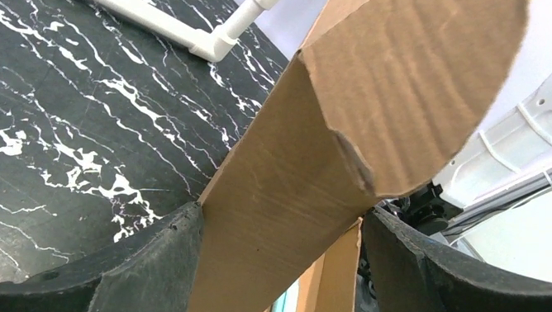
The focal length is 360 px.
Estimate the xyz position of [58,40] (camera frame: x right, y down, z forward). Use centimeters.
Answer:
(-21.1, -11.3, 35.4)

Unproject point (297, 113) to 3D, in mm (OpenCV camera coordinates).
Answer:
(7, -13, 112)

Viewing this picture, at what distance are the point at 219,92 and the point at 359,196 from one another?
402mm

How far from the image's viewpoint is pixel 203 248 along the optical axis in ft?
0.505

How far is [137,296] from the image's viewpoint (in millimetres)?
86

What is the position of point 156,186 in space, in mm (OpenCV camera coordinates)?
(-113, 29, 342)

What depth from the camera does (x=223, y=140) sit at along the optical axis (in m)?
0.447

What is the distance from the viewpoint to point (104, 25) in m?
0.411

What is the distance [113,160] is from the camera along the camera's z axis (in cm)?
32.5

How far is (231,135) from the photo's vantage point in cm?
46.4

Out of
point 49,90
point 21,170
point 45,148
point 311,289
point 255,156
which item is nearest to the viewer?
point 255,156

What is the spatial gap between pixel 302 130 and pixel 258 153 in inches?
0.75

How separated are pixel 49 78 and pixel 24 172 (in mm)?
102

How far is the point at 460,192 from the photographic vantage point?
0.465 metres

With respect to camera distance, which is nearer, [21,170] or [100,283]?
[100,283]

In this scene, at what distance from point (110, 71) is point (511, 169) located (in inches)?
19.01

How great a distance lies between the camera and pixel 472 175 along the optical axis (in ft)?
1.477

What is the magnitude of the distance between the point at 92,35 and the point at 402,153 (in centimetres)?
39.2

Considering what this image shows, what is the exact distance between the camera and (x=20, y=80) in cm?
30.4

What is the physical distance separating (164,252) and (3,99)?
26.8 cm

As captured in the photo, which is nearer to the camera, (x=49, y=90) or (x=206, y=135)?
(x=49, y=90)

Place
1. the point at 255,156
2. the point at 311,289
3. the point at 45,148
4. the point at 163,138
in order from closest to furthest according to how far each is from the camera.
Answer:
the point at 255,156, the point at 45,148, the point at 163,138, the point at 311,289

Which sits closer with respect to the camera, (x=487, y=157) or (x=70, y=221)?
(x=70, y=221)
